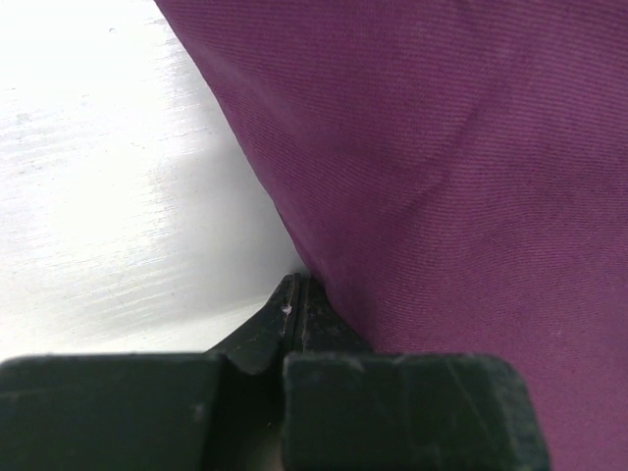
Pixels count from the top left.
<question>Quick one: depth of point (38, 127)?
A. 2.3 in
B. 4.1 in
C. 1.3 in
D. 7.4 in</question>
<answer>B</answer>
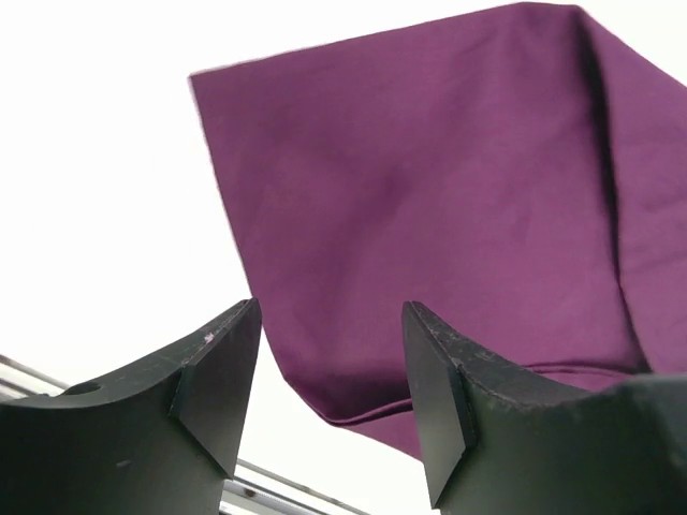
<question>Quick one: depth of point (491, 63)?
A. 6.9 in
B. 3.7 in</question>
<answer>A</answer>
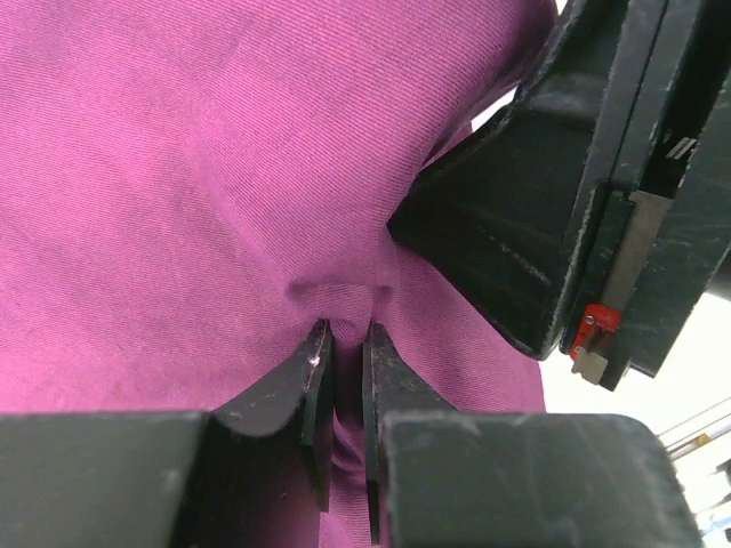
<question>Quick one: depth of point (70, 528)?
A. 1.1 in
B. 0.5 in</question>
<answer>A</answer>
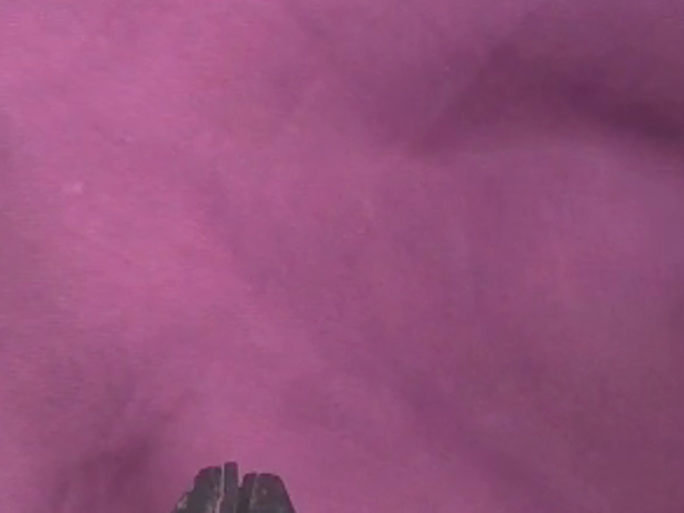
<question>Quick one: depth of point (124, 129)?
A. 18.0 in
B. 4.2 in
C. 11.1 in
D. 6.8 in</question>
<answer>D</answer>
